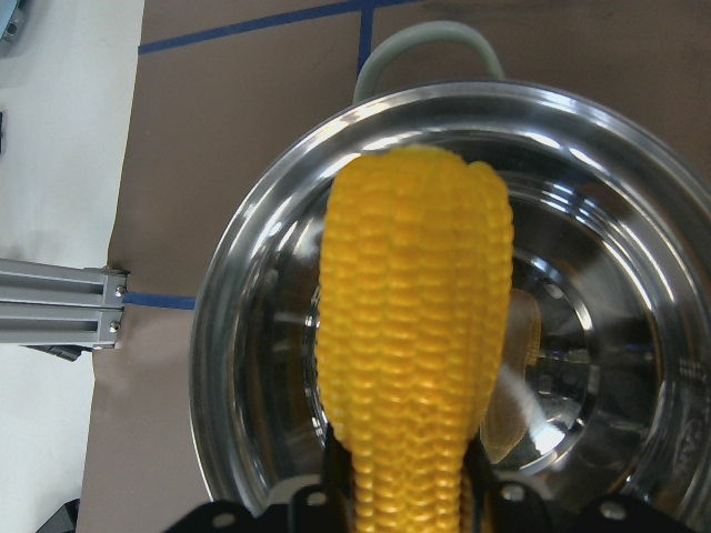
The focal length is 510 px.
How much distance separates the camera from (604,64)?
1.077 feet

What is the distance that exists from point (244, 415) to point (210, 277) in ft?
0.249

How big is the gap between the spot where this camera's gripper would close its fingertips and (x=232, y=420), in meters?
0.131

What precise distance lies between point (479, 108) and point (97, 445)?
0.439m

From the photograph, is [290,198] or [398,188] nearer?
[398,188]

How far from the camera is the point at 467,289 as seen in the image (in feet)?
0.430

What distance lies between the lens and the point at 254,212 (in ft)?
0.868

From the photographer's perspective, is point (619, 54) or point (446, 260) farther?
point (619, 54)

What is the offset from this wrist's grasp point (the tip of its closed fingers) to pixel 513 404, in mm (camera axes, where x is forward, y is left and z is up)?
(120, -72, -18)

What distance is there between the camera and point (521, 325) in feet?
0.943

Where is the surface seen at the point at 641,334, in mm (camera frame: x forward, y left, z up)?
(254, -139, -34)

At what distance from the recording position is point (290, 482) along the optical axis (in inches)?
5.18

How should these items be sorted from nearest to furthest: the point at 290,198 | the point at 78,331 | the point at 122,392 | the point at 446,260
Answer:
the point at 446,260 < the point at 290,198 < the point at 78,331 < the point at 122,392

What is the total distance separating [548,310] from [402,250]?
7.22 inches

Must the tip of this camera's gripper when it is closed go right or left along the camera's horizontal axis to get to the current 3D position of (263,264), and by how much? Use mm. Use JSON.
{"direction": "left", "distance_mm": 64}

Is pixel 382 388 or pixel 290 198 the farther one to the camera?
pixel 290 198

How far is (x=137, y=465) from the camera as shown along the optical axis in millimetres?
442

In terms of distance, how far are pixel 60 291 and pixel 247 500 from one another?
0.861ft

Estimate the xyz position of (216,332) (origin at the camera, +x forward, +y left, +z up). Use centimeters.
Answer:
(26.6, 7.5, -3.5)

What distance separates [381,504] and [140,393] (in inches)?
14.67

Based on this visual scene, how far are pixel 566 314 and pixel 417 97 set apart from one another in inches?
5.58

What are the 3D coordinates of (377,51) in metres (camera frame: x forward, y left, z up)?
(0.257, -0.008, 0.107)

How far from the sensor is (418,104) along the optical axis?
0.241 meters

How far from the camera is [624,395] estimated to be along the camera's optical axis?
0.259 meters

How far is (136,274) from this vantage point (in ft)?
1.528

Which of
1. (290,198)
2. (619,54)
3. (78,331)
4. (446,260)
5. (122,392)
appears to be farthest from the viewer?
(122,392)

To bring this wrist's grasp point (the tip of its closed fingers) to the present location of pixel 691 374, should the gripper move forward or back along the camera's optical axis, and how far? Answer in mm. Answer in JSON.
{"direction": "forward", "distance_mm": 61}
